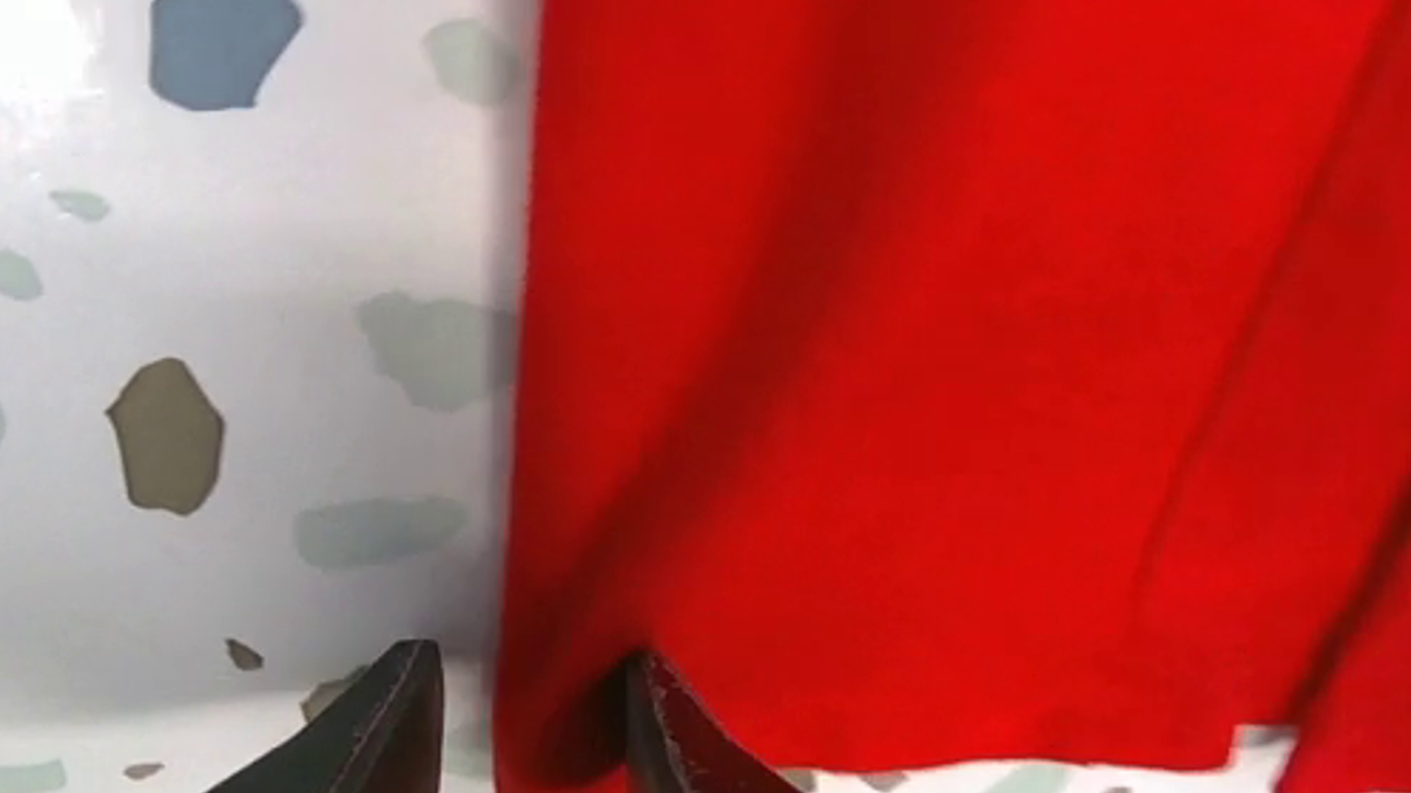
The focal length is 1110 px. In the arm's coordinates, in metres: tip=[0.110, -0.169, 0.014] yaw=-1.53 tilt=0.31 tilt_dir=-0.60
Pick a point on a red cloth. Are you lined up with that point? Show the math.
Red cloth: pixel (1005, 305)
Going straight down, the gripper lands at: (528, 665)
Error right in the image ≈ 0.060 m
Error up in the image ≈ 0.047 m
Image right, in the arm's axes = (cos(yaw), sin(yaw)) = (cos(-1.53), sin(-1.53)) = (0.041, -0.999)
Image up, in the arm's axes = (-sin(yaw), cos(yaw)) = (0.999, 0.041)
Move = error right × image right + error up × image up = 0.060 × (0.041, -0.999) + 0.047 × (0.999, 0.041) = (0.049, -0.058) m
Target = tip + move = (0.110, -0.169) + (0.049, -0.058) = (0.159, -0.227) m
Length of the move = √(0.049² + (-0.058)²) = 0.076 m
Lined up (within 0.02 m)? 0.076 ≥ 0.02, so no
